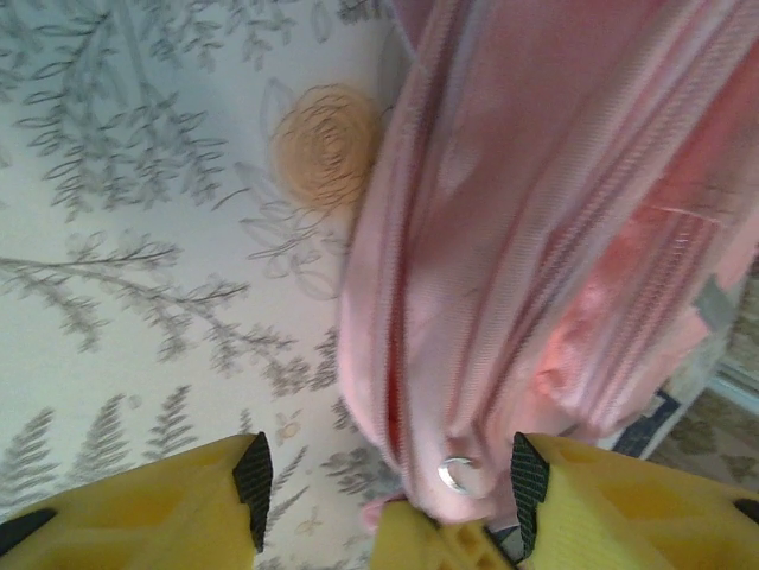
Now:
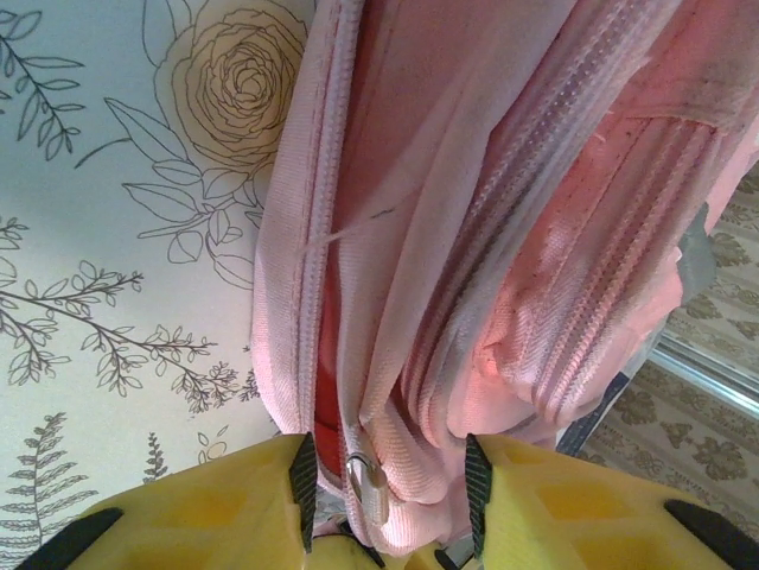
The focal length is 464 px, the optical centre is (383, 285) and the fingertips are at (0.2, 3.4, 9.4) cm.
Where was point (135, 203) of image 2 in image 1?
[247, 234]
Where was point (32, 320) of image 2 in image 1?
[175, 316]
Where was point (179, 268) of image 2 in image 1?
[273, 282]
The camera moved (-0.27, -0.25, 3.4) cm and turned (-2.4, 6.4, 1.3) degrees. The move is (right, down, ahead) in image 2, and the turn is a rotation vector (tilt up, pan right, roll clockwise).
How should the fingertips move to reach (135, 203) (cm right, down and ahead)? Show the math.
Same point in image 1: (247, 234)
Lens distortion: small
Corrected for the turn = (247, 234) rotated by (2.4, -6.4, -1.3) degrees = (186, 216)
Parallax in x = 186 - 135 = 51 px
Pixels from centre = 186 - 383 = -197 px
Depth = (focal length * move right - pixels from centre * move ahead) / parallax = (464 * (-0.27) - (-197) * 3.4) / 51 = (-125.28 - (-669.8)) / 51 = 544.52 / 51 = 10.7 cm
Right of the camera = (x - centre x) * depth / focal length = (135 - 383) * 10.7 / 464 = -5.7 cm
Down from the camera = (y - centre y) * depth / focal length = (203 - 285) * 10.7 / 464 = -1.9 cm
Offset = (right, down, depth) - fingertips = (-5.7, -1.9, 10.7) - (0.2, 3.4, 9.4) = (-5.9, -5.3, 1.3) cm
Between the fingers? no
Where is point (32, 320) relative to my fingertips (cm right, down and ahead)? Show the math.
Same point in image 1: (175, 316)
Lens distortion: small
Corrected for the turn = (175, 316) rotated by (2.4, -6.4, -1.3) degrees = (110, 303)
Parallax in x = 110 - 32 = 78 px
Pixels from centre = 110 - 383 = -273 px
Depth = (focal length * move right - pixels from centre * move ahead) / parallax = (464 * (-0.27) - (-273) * 3.4) / 78 = (-125.28 - (-928.2)) / 78 = 802.92 / 78 = 10.3 cm
Right of the camera = (x - centre x) * depth / focal length = (32 - 383) * 10.3 / 464 = -7.8 cm
Down from the camera = (y - centre y) * depth / focal length = (320 - 285) * 10.3 / 464 = 0.8 cm
Offset = (right, down, depth) - fingertips = (-7.8, 0.8, 10.3) - (0.2, 3.4, 9.4) = (-8.0, -2.6, 0.9) cm
Between the fingers? no
